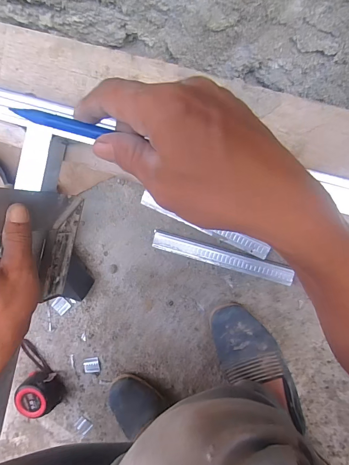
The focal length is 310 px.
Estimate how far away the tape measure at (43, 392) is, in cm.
56.5
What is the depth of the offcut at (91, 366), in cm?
56.5
